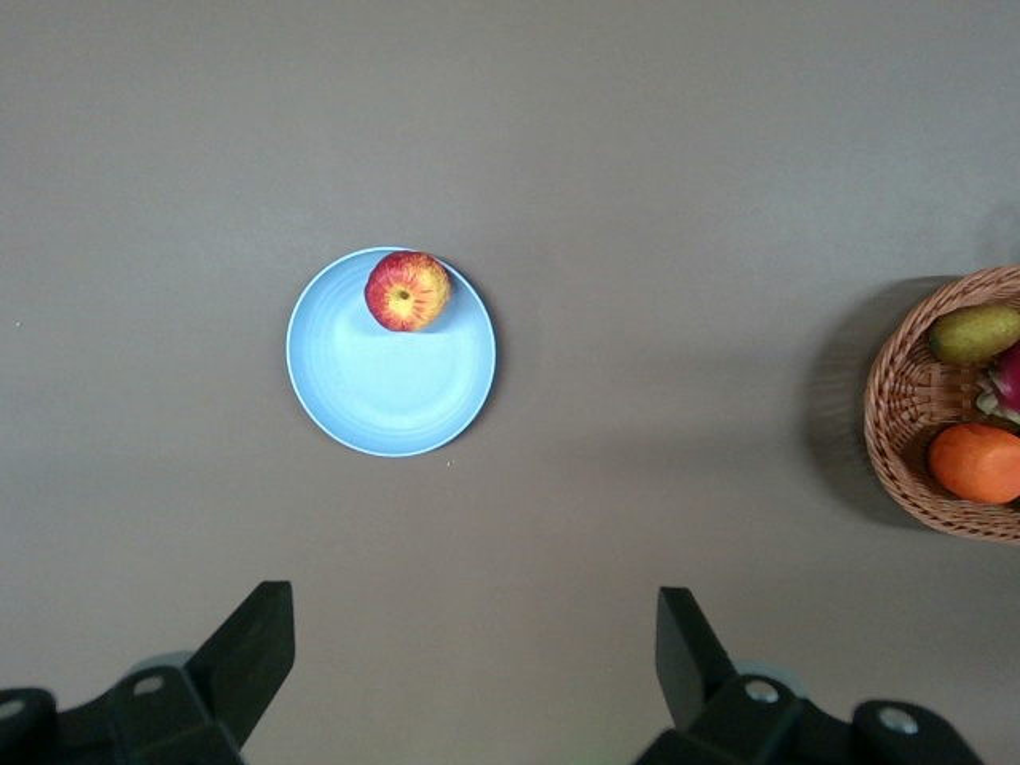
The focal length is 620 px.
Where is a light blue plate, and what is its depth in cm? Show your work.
Position in the image: (394, 394)
Opposite edges: (287, 352), (494, 352)
Apparent span = 494 - 287 = 207 px
Physical span ~ 19.6 cm
Distance = focal length * physical span / apparent span = 620 * 19.6 / 207 = 58.7 cm
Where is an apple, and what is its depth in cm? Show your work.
Position in the image: (408, 282)
Opposite edges: (365, 290), (450, 290)
Apparent span = 450 - 365 = 85 px
Physical span ~ 7.2 cm
Distance = focal length * physical span / apparent span = 620 * 7.2 / 85 = 52.5 cm
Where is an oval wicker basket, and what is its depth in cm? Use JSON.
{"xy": [915, 394], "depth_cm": 57.7}
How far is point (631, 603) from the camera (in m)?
0.638
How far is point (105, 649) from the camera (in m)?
0.664
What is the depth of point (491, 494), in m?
0.625
